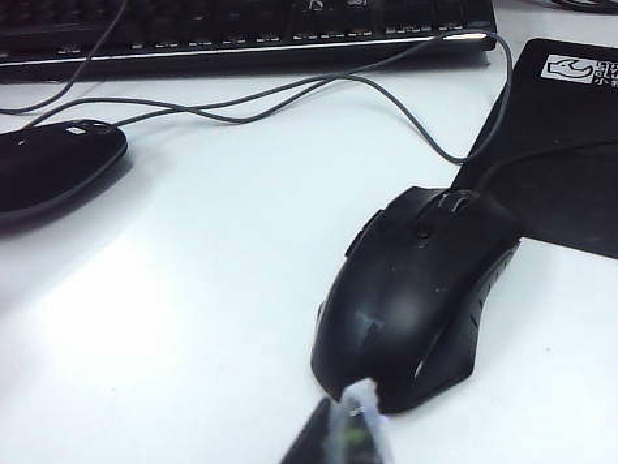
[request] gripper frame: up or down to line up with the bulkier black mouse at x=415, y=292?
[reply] Shift down.
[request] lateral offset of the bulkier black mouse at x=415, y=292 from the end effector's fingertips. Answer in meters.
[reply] I'd say 0.015 meters to the right.
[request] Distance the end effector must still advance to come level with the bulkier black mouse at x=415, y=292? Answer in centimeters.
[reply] Around 10.5 centimeters forward.
